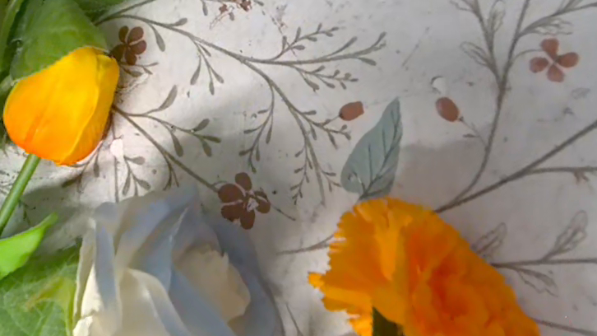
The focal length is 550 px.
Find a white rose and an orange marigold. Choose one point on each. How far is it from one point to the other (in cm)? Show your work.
White rose: at (177, 324), depth ≈ 15.1 cm
Orange marigold: at (433, 291), depth ≈ 13.5 cm
Difference across the image ≈ 6.7 cm
Depth difference = 15.1 − 13.5 = 1.6 cm
Straight-line distance = √(difference across the image² + depth difference²) = √(6.7² + 1.6²) = 6.9 cm
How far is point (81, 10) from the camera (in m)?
0.218
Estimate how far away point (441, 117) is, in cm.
17.8
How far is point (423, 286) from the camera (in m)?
0.135
